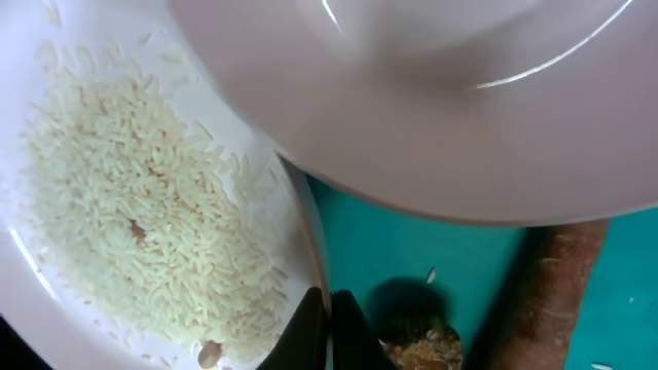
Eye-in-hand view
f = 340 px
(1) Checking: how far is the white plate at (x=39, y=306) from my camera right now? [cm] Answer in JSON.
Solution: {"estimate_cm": 13.6}
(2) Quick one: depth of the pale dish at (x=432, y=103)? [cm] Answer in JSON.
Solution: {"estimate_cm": 9.4}
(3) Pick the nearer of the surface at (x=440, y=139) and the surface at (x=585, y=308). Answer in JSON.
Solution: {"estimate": "surface at (x=440, y=139)"}
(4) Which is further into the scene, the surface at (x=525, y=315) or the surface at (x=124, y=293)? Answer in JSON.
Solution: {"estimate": "surface at (x=124, y=293)"}
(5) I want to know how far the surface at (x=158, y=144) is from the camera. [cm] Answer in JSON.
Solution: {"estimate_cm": 11.8}
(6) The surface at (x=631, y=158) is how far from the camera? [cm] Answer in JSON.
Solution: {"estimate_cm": 6.1}
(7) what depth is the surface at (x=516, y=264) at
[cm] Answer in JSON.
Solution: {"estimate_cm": 11.9}
